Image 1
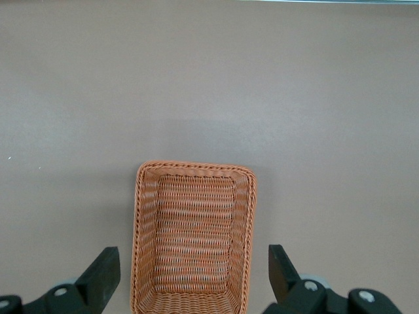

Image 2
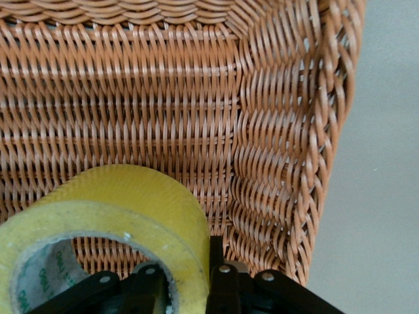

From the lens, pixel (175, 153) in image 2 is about 0.176 m away.
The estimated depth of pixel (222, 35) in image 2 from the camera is 0.152 m.
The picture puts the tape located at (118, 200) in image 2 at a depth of 0.106 m.
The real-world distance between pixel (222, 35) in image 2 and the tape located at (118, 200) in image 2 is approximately 0.111 m.
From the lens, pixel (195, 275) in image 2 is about 0.112 m away.
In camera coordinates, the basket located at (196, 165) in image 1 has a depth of 0.524 m.
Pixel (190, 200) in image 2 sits 0.145 m from the camera.
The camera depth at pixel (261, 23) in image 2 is 0.136 m.
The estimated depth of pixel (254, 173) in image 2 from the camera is 0.163 m.
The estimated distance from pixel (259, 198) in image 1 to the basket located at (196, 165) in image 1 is 0.168 m.
